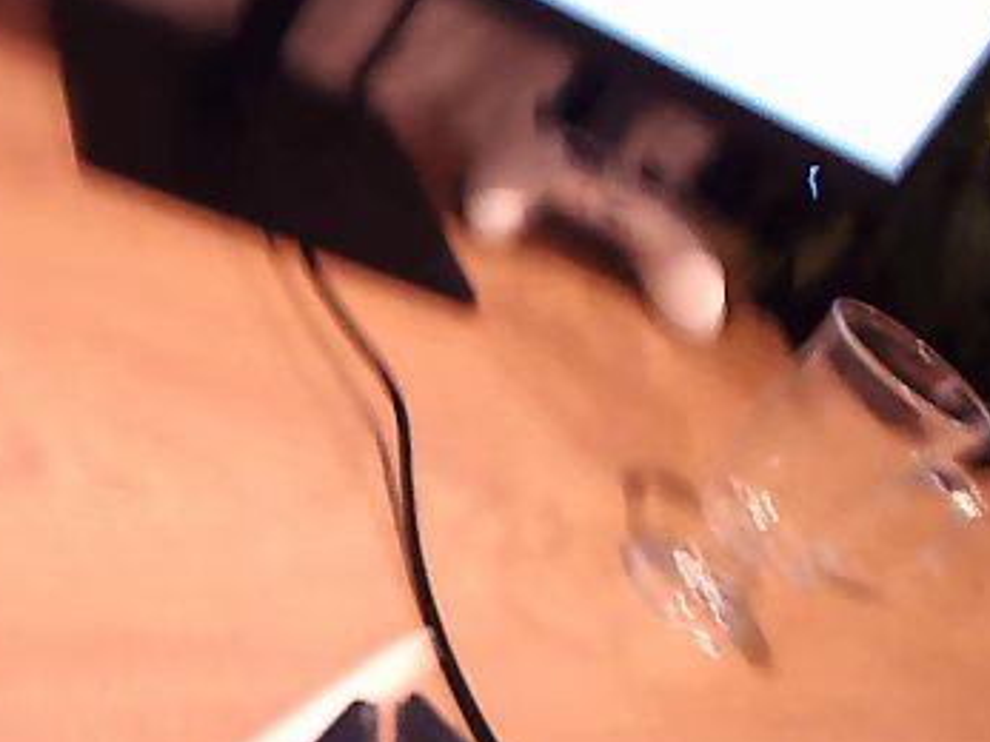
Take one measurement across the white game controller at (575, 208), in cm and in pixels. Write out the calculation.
Actual size ~ 14.6 cm
Edges: (480, 162), (724, 280)
Apparent size = sqrt((724 - 480)**2 + (280 - 162)**2) = 271 px
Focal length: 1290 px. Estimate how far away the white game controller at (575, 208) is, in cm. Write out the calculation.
Distance = focal length * actual size / apparent size = 1290 * 14.6 / 271 = 69.5 cm
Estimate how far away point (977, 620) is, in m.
0.61
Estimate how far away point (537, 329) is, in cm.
58.8
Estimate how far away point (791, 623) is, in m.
0.51
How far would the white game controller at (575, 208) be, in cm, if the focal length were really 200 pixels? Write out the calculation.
Distance = focal length * actual size / apparent size = 200 * 14.6 / 271 = 10.8 cm
